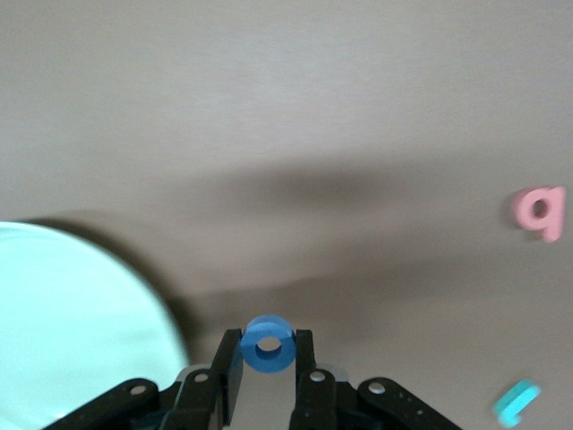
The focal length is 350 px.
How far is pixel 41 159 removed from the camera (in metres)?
0.210

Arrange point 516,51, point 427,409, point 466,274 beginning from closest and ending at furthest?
point 427,409 → point 516,51 → point 466,274

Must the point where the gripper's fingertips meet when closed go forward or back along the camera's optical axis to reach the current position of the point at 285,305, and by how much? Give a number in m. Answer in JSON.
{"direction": "forward", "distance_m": 0.063}

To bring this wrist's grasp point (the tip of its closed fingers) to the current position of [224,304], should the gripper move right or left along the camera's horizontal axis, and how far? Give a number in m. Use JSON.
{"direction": "left", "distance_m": 0.032}

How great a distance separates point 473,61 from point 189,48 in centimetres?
15.7

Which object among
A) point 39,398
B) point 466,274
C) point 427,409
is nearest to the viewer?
point 427,409

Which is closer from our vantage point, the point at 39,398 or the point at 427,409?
the point at 427,409

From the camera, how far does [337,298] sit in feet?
0.737

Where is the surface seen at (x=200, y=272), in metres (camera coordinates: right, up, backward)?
(-0.057, -0.035, -0.223)

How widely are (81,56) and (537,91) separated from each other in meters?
0.258

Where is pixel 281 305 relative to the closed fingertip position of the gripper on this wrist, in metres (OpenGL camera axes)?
(0.005, 0.006, -0.063)

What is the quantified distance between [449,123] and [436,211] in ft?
0.170

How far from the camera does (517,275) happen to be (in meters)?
0.217

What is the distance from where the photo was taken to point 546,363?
23.0cm

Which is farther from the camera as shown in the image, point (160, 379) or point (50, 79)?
point (160, 379)

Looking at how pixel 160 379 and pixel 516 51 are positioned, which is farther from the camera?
pixel 160 379

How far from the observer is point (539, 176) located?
20.2cm

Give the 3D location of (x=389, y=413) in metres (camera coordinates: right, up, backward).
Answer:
(0.028, -0.055, -0.097)

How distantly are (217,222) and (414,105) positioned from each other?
0.135 metres

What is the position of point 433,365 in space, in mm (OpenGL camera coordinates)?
(98, -99, -234)

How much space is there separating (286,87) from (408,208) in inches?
3.99

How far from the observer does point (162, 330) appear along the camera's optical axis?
0.714ft

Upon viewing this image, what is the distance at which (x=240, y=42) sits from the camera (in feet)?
0.627

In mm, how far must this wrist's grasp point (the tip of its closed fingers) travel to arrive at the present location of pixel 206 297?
77

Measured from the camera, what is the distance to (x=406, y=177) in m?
0.205

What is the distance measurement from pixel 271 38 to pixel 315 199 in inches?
3.68

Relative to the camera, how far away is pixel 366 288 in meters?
0.222
